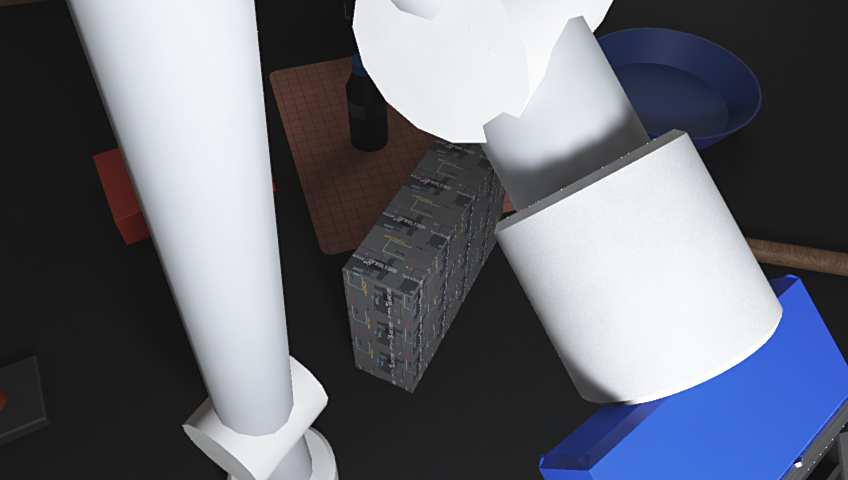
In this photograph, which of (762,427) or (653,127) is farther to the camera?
(653,127)

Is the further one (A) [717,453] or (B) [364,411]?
(B) [364,411]

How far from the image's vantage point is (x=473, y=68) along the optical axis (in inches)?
8.46

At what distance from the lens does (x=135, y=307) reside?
701mm

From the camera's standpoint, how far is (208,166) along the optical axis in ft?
0.740

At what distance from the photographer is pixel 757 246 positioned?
73.0cm

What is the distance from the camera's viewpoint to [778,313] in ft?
0.699

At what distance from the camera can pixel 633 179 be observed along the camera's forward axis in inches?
7.94

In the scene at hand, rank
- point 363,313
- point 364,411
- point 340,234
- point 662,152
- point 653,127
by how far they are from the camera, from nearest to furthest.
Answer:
point 662,152, point 363,313, point 364,411, point 340,234, point 653,127

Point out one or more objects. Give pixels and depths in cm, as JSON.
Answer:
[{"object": "bottle", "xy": [365, 109], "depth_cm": 80.1}]

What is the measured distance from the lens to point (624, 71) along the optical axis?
0.964 metres

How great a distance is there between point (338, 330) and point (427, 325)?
0.128 metres

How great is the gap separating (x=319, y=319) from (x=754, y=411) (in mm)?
515

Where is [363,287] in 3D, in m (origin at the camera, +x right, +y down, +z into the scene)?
(-0.049, 0.038, 0.539)

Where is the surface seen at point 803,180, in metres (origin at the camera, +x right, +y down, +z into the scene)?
(0.473, -0.074, 0.831)

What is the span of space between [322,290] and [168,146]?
511 mm

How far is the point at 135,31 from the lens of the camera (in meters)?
0.179

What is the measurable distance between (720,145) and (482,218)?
0.411 metres
